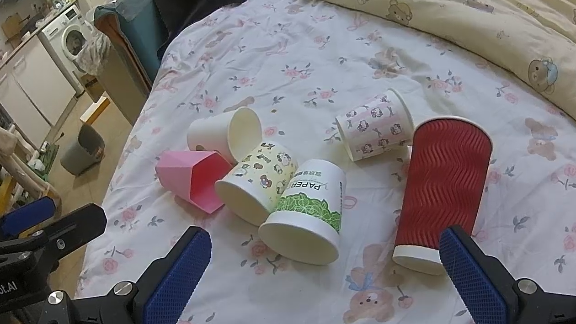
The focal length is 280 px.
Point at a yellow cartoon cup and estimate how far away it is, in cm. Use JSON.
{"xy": [257, 183], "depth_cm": 25.4}
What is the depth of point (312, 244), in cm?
22.3
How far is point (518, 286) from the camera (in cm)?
6.3
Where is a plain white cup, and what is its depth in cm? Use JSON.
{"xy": [223, 133], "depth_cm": 30.1}
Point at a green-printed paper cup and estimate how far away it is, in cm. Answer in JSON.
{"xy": [307, 215], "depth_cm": 22.1}
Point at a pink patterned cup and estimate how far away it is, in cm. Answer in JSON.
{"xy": [376, 124], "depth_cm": 28.5}
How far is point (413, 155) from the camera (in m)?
0.267
